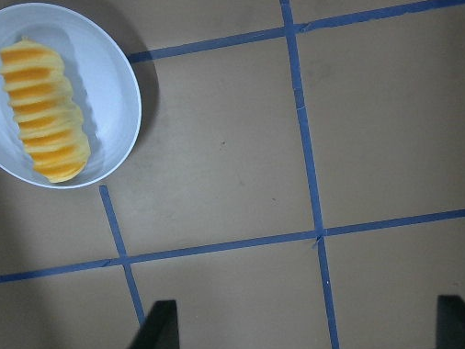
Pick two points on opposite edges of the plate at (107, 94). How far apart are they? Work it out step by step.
True span: about 19.8 cm
Edge pixels: (59, 6), (59, 188)
Span in the image = 188 - 6 = 182 px
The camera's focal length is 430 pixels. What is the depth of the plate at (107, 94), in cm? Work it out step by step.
Depth = focal length * true span / span in the image = 430 * 19.8 / 182 = 46.8 cm
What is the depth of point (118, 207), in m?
0.515
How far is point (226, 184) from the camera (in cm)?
50.2
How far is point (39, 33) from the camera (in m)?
0.456
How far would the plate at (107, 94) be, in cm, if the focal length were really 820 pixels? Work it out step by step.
Depth = focal length * true span / span in the image = 820 * 19.8 / 182 = 89.2 cm
